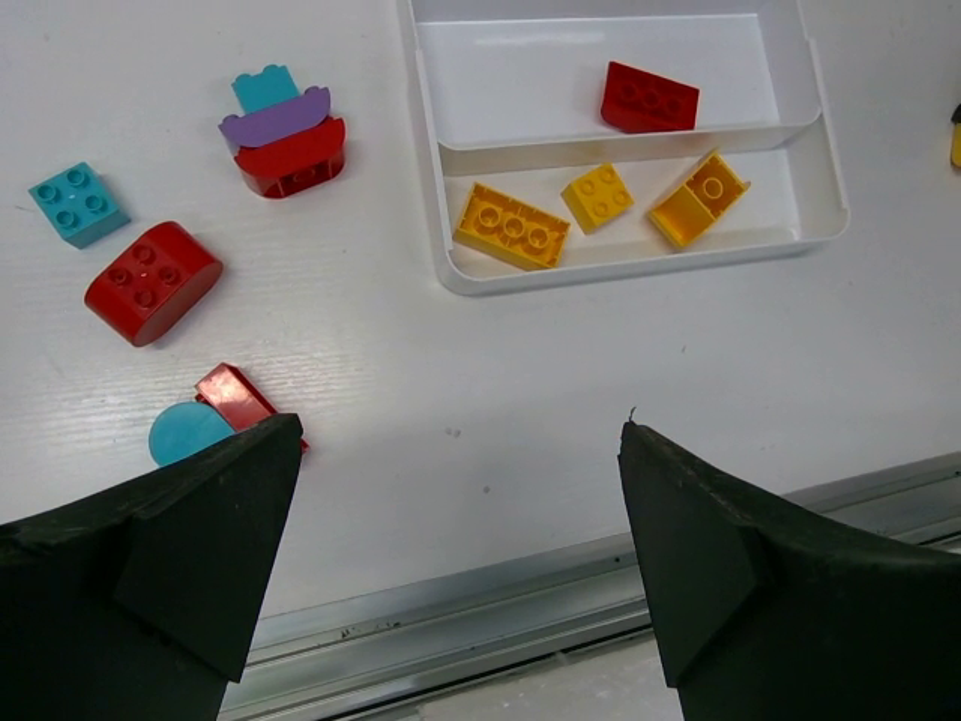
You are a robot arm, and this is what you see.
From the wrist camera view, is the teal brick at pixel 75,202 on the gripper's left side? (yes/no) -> Yes
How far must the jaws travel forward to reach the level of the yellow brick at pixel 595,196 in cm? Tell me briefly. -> 23.2 centimetres or so.
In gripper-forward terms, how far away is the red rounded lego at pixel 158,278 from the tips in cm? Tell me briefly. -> 13.6 centimetres in the pointing direction.
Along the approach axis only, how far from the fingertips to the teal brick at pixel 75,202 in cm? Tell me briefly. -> Roughly 17.6 centimetres.
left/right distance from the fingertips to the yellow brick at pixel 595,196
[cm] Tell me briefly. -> About 7.5 centimetres to the right, I think.
